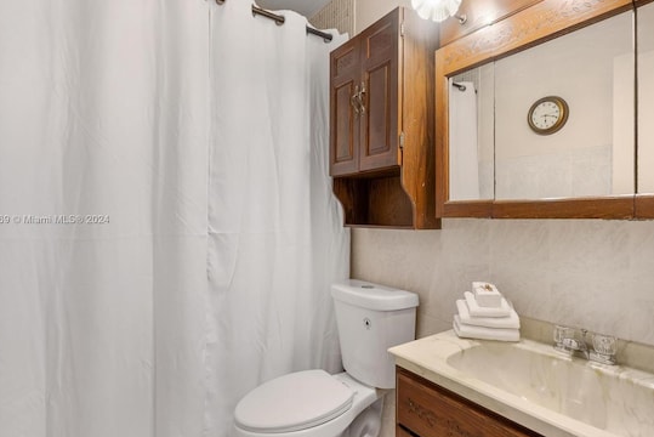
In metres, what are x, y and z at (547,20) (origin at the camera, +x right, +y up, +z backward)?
(0.59, 0.53, -0.91)

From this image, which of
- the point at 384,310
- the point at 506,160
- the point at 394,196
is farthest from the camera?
the point at 394,196

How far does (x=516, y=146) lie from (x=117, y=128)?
4.57 ft

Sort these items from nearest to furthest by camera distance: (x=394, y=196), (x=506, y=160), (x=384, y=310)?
1. (x=506, y=160)
2. (x=384, y=310)
3. (x=394, y=196)

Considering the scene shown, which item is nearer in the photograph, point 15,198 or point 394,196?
point 15,198

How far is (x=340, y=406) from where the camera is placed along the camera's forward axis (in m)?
1.31

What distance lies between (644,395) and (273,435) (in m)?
1.04

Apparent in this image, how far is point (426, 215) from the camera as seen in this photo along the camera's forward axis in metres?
1.29

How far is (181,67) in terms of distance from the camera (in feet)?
4.70

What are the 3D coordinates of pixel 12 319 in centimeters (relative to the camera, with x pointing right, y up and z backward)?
(-104, -34, -122)

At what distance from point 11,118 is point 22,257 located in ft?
1.52

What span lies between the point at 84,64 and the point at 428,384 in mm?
1572

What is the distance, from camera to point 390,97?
129cm

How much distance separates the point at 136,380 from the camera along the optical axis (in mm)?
1396

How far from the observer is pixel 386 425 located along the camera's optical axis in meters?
1.65

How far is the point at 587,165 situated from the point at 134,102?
152 cm

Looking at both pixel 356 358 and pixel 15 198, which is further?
pixel 356 358

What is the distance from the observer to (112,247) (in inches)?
53.1

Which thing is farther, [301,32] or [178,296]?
[301,32]

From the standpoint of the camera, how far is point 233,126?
1.57 m

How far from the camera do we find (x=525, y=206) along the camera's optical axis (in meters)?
0.96

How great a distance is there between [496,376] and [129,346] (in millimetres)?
1308

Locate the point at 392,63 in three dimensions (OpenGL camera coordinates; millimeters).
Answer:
(241, 561, -1272)
